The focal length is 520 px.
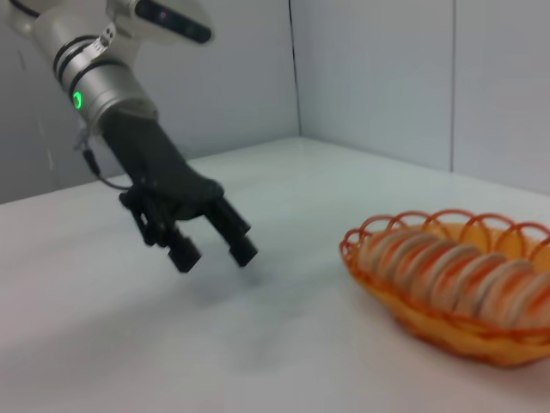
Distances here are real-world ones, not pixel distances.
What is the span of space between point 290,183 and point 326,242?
0.737 ft

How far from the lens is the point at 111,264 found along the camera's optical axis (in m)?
0.540

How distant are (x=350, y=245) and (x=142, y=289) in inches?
7.81

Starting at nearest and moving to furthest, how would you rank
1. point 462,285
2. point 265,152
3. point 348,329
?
1. point 462,285
2. point 348,329
3. point 265,152

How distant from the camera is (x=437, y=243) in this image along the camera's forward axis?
359 millimetres

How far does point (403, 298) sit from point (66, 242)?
428 mm

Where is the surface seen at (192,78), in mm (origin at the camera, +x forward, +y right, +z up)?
(918, -156, 227)

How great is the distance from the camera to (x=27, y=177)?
33.32 inches

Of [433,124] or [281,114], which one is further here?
[281,114]

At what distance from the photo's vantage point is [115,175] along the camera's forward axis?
0.921 m

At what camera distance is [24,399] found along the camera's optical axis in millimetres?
347

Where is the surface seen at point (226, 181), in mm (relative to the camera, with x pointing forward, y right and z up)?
(792, -83, 40)

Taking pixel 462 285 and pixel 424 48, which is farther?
pixel 424 48

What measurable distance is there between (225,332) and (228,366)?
4.3 cm

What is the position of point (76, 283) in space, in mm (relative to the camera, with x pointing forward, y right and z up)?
(507, -197, -73)

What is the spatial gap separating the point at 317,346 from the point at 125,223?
1.232ft

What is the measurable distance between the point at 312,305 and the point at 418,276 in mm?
105

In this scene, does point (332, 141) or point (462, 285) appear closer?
point (462, 285)

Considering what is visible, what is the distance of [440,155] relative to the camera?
2.355ft

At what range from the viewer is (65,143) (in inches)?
33.81

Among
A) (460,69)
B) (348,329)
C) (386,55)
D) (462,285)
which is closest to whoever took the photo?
(462,285)

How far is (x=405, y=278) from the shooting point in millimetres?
348

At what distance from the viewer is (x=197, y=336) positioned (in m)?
0.395
